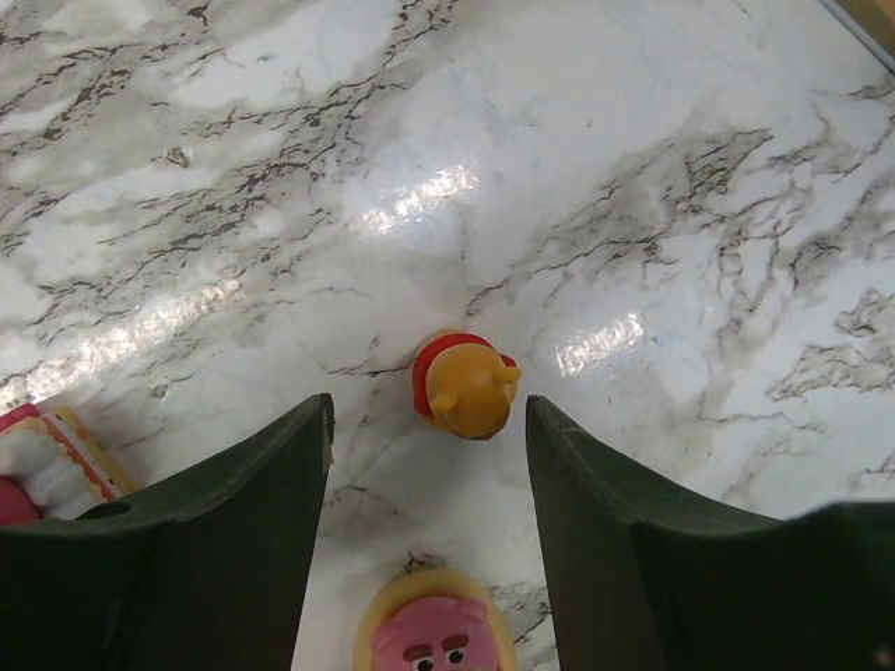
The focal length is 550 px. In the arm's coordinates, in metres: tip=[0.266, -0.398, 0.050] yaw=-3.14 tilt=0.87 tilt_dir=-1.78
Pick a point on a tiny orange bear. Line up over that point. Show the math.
Tiny orange bear: at (464, 380)
Spot straight below the gripper: (427, 411)
Error right in the image ≈ 0.007 m
Error up in the image ≈ 0.009 m
Image right, in the arm's axes = (cos(yaw), sin(yaw)) = (cos(-3.14), sin(-3.14)) = (-1.000, -0.002)
Image up, in the arm's axes = (-sin(yaw), cos(yaw)) = (0.002, -1.000)
Move = error right × image right + error up × image up = 0.007 × (-1.000, -0.002) + 0.009 × (0.002, -1.000) = (-0.007, -0.009) m
Goal = tip + move = (0.266, -0.398) + (-0.007, -0.009) = (0.259, -0.407) m
Length of the move = √((-0.007)² + (-0.009)²) = 0.011 m
Lined up to begin with (within 0.02 m)? 0.011 < 0.02, so yes
